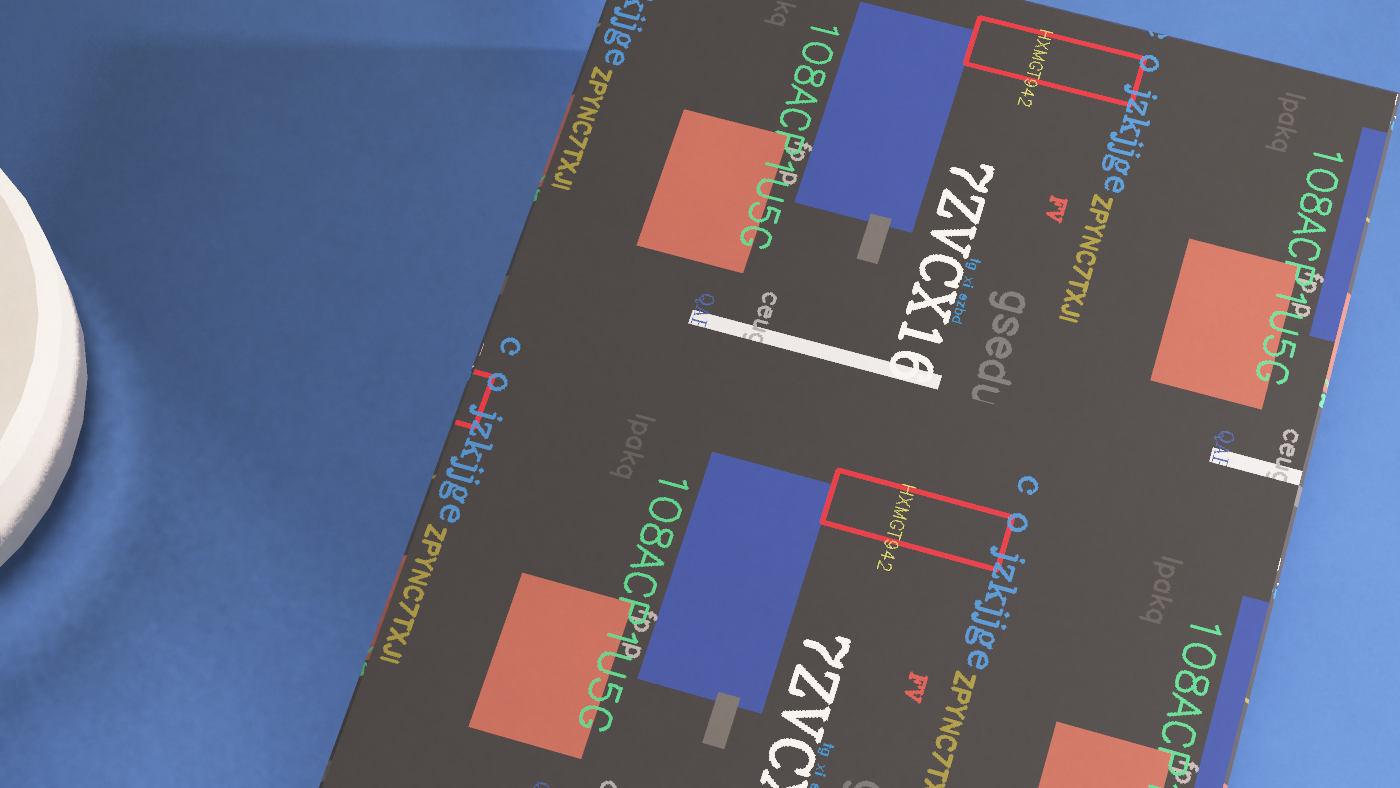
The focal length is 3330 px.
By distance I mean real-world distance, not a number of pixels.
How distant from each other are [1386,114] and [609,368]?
0.16m

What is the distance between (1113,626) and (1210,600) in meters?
0.02

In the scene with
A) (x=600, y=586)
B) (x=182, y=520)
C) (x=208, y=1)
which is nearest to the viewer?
(x=600, y=586)

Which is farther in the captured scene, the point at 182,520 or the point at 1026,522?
the point at 182,520

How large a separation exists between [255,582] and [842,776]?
148mm

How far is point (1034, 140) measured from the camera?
2.164ft

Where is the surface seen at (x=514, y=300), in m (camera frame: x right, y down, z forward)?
(-0.036, -0.018, 0.648)

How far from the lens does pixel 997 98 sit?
26.13 inches

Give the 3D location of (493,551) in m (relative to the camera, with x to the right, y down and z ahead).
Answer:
(-0.039, 0.030, 0.627)

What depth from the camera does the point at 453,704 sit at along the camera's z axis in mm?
615

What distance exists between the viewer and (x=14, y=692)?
0.68 metres

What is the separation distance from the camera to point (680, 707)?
2.012 feet

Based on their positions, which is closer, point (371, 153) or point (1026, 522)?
point (1026, 522)

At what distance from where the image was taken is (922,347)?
64.2 cm

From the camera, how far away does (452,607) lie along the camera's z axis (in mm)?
622

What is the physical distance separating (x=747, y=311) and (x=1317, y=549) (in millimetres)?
134

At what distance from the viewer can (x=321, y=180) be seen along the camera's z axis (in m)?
0.73

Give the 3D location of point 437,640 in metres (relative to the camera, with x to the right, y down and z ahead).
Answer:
(-0.049, 0.046, 0.620)

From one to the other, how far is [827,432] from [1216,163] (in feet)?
0.32

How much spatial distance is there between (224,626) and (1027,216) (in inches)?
7.29

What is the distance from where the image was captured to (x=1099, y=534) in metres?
0.62

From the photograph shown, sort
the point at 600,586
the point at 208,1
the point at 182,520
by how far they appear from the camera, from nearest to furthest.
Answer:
the point at 600,586 < the point at 182,520 < the point at 208,1
